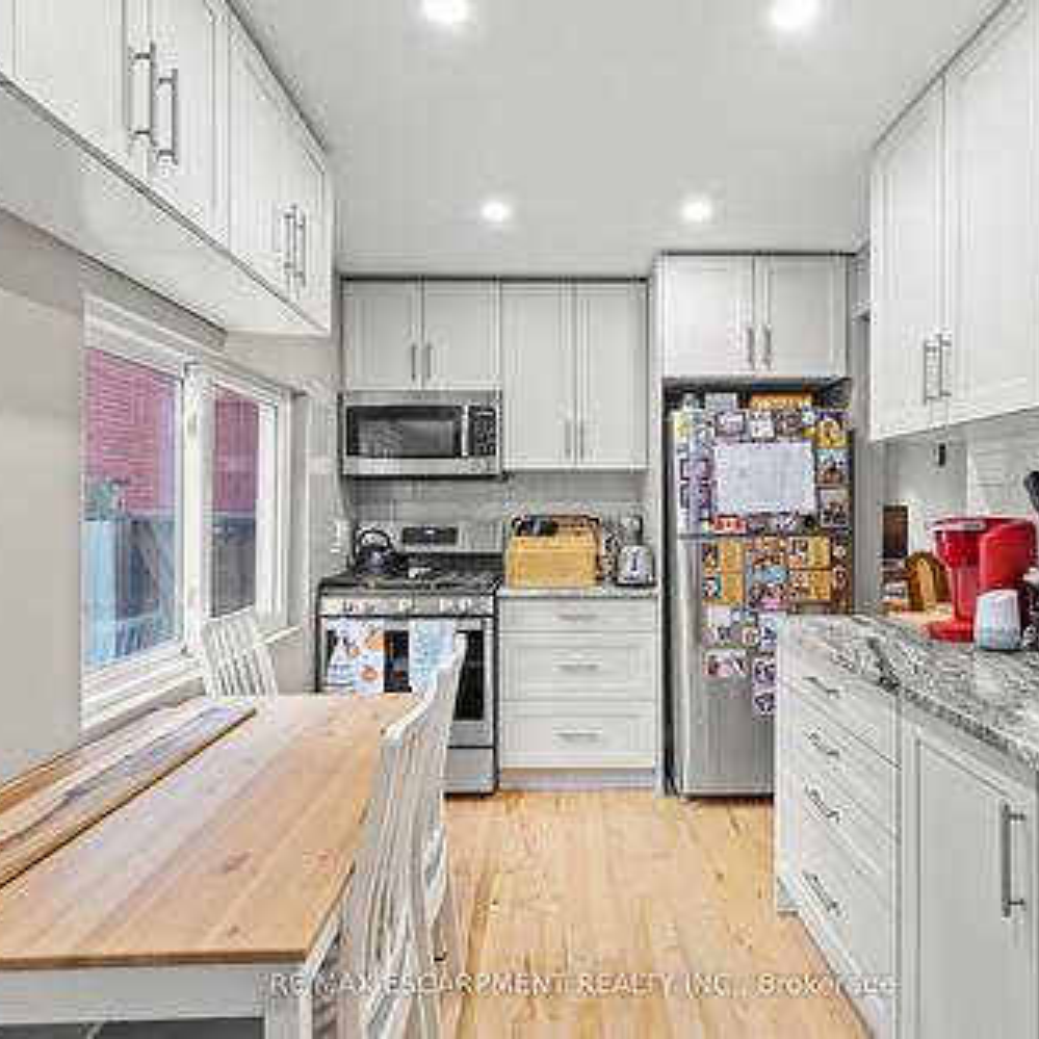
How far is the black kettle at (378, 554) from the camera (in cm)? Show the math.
Opposite edges: (351, 559), (405, 559)
True size: about 27.2 cm
Size in the image = 405 - 351 = 54 px
Focal length: about 840 px
Depth = focal length * true size / size in the image = 840 * 27.2 / 54 = 423.1 cm
